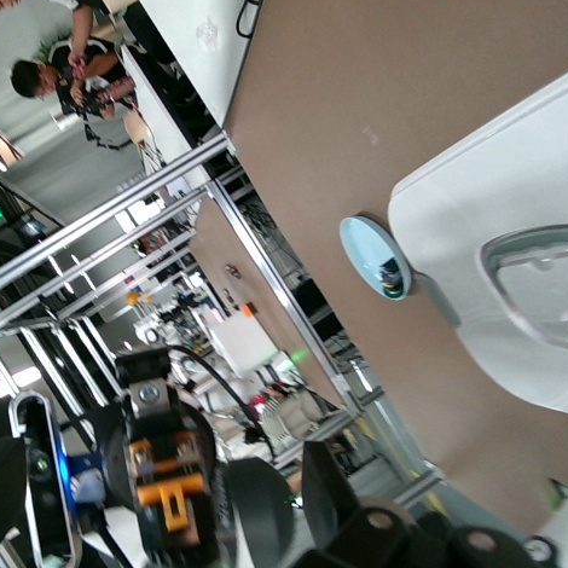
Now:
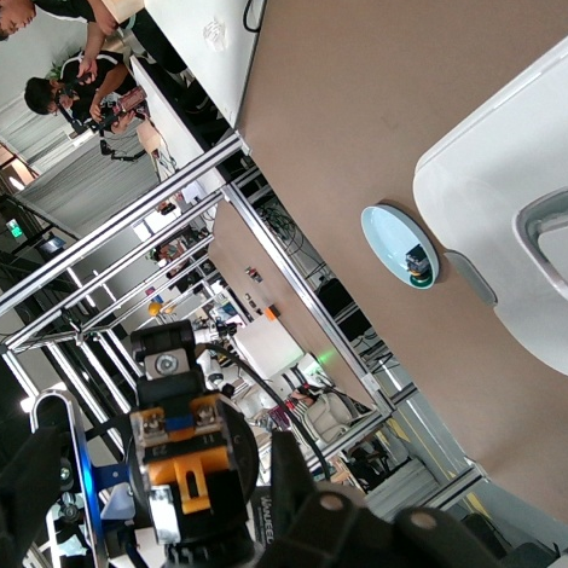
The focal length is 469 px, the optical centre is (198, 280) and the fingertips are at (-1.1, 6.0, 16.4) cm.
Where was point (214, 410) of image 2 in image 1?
[192, 443]
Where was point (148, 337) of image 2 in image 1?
[130, 363]
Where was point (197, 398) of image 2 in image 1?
[178, 433]
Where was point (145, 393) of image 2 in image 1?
[135, 427]
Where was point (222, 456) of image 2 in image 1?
[199, 482]
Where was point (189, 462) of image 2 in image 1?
[171, 486]
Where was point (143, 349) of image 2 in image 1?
[126, 373]
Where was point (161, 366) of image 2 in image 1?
[144, 395]
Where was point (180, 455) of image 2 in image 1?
[164, 481]
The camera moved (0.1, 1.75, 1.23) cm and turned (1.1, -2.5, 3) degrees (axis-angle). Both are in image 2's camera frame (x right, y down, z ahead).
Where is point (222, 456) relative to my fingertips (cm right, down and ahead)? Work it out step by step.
Same point in image 1: (199, 482)
Lens distortion: small
With the camera's turn undone = (199, 482) rotated by (-1.1, 2.5, -3) degrees = (230, 492)
Shift in y = 492 - 456 = 36 px
Pixels from centre = 492 - 280 = 212 px
Depth = (focal length * move down - pixels from centre * move ahead) / shift = (469 * 1.75 - 212 * 1.23) / 36 = (820.75 - 260.76) / 36 = 559.99 / 36 = 15.6 cm
Right of the camera = (x - centre x) * depth / focal length = (222 - 198) * 15.6 / 469 = 0.8 cm
Down from the camera = (y - centre y) * depth / focal length = (456 - 280) * 15.6 / 469 = 5.9 cm
From the fingertips = (right, down, depth) - fingertips = (0.8, 5.9, 15.6) - (-1.1, 6.0, 16.4) = (1.9, -0.1, -0.8) cm
Between the fingers? yes
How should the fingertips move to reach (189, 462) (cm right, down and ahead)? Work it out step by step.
Same point in image 1: (171, 486)
Lens distortion: small
With the camera's turn undone = (171, 486) rotated by (-1.1, 2.5, -3) degrees = (202, 497)
Shift in y = 497 - 462 = 35 px
Pixels from centre = 497 - 280 = 217 px
Depth = (focal length * move down - pixels from centre * move ahead) / shift = (469 * 1.75 - 217 * 1.23) / 35 = (820.75 - 266.91) / 35 = 553.84 / 35 = 15.8 cm
Right of the camera = (x - centre x) * depth / focal length = (189 - 198) * 15.8 / 469 = -0.3 cm
Down from the camera = (y - centre y) * depth / focal length = (462 - 280) * 15.8 / 469 = 6.1 cm
From the fingertips = (right, down, depth) - fingertips = (-0.3, 6.1, 15.8) - (-1.1, 6.0, 16.4) = (0.8, 0.1, -0.6) cm
Between the fingers? yes
